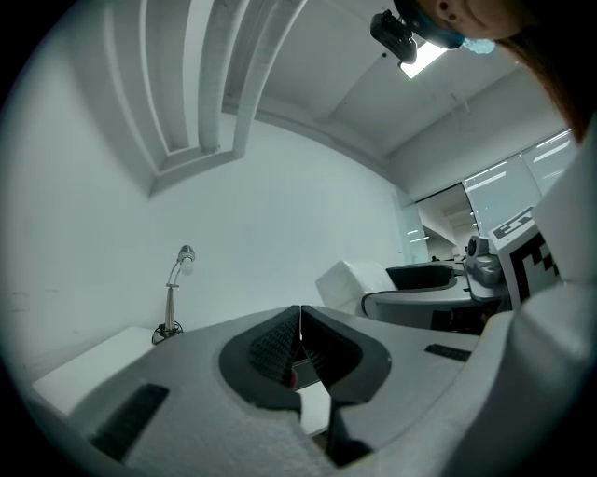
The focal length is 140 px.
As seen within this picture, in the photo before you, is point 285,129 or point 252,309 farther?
point 285,129

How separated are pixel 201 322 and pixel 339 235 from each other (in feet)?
3.530

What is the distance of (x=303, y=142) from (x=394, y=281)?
1471 millimetres

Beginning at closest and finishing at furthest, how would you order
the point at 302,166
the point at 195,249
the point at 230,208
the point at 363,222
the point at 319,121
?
1. the point at 195,249
2. the point at 230,208
3. the point at 302,166
4. the point at 363,222
5. the point at 319,121

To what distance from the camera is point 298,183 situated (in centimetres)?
105.5

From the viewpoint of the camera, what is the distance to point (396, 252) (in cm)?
147.9

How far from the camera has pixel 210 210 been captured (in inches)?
28.61

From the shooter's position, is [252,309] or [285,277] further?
[285,277]

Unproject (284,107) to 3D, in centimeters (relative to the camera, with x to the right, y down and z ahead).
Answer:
(-19.4, -173.7, 146.9)

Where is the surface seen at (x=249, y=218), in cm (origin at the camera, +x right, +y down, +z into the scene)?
(-30.3, -11.8, 82.1)

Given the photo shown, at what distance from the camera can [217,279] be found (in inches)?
26.01

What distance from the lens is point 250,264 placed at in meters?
0.758

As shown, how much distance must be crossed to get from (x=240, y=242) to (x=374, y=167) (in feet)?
7.841

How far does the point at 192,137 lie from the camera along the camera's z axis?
0.735 metres

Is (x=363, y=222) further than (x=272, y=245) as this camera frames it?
Yes

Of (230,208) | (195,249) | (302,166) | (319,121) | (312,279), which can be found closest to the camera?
(195,249)

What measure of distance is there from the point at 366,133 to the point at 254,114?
240.2 cm

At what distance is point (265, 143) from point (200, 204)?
0.737 meters

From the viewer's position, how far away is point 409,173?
2151 millimetres

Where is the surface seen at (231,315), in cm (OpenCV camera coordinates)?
(-35.5, 40.7, 64.3)

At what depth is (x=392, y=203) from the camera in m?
1.739

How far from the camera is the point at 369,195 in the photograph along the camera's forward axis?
4.912ft

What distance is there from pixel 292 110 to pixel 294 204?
1.585 m
